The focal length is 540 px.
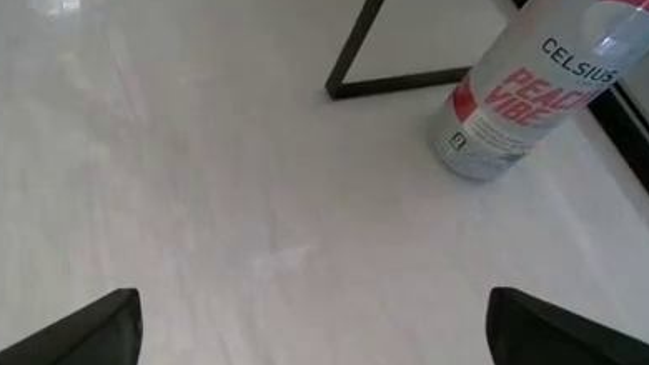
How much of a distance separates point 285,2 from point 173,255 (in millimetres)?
200

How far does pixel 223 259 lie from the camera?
0.260 meters

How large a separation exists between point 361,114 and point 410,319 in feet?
0.427

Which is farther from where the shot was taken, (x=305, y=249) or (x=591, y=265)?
(x=591, y=265)

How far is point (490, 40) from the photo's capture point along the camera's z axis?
1.382ft

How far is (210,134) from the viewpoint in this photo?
0.970ft

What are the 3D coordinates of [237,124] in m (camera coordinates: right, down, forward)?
(-0.050, -0.032, 0.305)

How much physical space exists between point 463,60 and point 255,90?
6.35 inches

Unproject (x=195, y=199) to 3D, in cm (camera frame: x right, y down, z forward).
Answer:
(-6.6, 0.9, 27.2)

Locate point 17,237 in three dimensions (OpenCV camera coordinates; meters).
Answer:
(-0.140, 0.025, 0.231)

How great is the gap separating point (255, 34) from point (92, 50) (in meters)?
0.101

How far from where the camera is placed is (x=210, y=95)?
0.309 metres

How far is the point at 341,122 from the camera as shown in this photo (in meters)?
0.332

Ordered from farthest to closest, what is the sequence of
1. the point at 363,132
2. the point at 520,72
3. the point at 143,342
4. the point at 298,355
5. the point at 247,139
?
the point at 363,132 → the point at 247,139 → the point at 520,72 → the point at 298,355 → the point at 143,342

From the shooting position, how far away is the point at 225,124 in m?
0.302

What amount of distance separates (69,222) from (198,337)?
0.269 feet

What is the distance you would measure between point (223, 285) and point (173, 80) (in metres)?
0.126

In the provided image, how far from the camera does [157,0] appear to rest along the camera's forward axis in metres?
0.334

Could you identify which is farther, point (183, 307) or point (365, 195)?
point (365, 195)

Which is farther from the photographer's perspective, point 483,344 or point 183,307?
point 483,344

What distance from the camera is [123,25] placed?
0.315 metres

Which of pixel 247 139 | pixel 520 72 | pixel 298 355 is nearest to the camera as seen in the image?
pixel 298 355

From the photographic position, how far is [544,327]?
0.091 m
